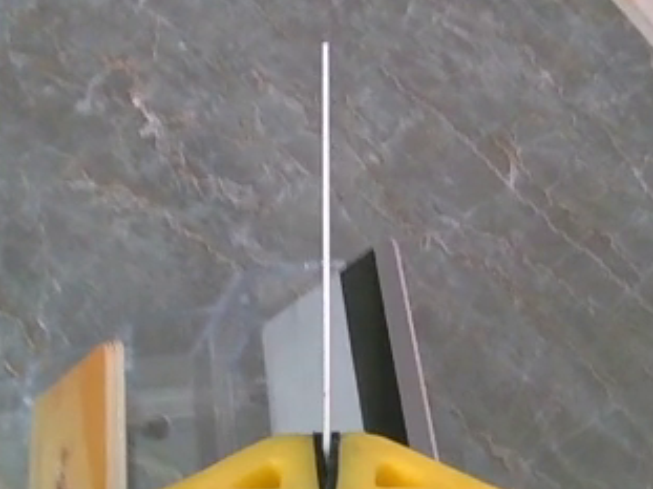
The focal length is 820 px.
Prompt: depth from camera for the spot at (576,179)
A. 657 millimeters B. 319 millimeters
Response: B. 319 millimeters

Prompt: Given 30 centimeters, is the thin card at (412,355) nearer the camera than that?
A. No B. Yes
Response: B. Yes

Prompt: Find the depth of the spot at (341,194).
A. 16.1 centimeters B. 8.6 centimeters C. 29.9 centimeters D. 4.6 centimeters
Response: C. 29.9 centimeters

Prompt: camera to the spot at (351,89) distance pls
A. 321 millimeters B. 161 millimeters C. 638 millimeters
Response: A. 321 millimeters

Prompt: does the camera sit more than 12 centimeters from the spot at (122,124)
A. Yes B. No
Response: A. Yes

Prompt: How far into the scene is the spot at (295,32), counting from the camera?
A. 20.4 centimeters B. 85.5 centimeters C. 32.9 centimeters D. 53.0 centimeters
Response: C. 32.9 centimeters

